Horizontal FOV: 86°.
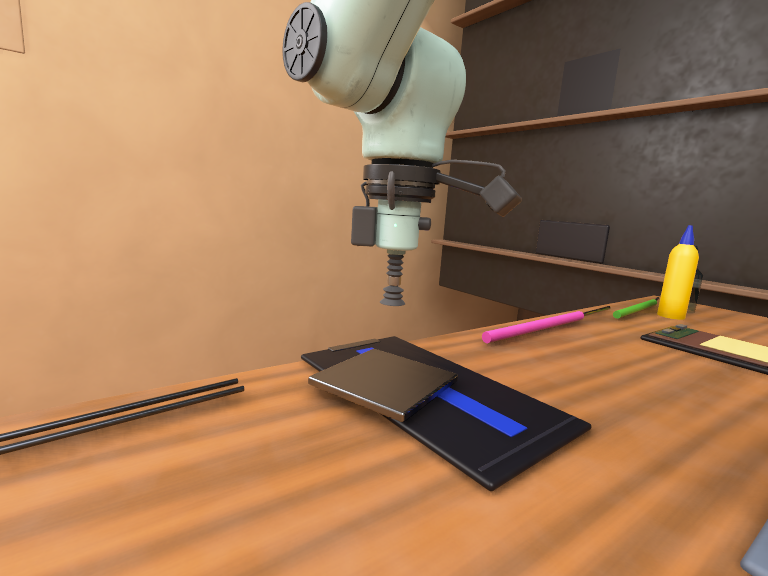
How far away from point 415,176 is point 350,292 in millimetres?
1872

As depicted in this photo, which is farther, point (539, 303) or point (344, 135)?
point (344, 135)

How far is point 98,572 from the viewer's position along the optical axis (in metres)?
0.219

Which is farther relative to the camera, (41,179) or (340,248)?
(340,248)

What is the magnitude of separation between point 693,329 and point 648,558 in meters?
0.642

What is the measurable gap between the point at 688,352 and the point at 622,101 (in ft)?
3.604

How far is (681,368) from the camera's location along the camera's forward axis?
58.5 cm

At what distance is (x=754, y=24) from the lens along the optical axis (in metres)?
1.115

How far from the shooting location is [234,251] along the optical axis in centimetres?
179.3

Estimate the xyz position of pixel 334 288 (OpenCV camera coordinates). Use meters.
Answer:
(-0.259, 0.003, 2.132)

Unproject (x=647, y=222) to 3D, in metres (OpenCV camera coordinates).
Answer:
(0.877, -0.218, 1.359)

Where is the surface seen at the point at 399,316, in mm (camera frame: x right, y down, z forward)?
(93, 170, 2438)

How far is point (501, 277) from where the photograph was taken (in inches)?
72.95

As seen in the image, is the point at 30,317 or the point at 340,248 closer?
the point at 30,317

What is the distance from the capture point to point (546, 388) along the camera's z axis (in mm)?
487

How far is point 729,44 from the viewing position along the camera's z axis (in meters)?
1.160

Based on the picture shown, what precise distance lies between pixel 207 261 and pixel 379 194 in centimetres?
157.3

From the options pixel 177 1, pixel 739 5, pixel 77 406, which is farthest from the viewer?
pixel 177 1

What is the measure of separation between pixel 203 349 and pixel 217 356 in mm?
72

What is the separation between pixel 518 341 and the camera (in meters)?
0.657

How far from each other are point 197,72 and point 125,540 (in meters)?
1.750

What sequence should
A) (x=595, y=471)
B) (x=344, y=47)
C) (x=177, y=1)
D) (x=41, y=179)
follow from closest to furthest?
(x=344, y=47) → (x=595, y=471) → (x=41, y=179) → (x=177, y=1)

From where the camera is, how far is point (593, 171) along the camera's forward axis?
1.490 metres
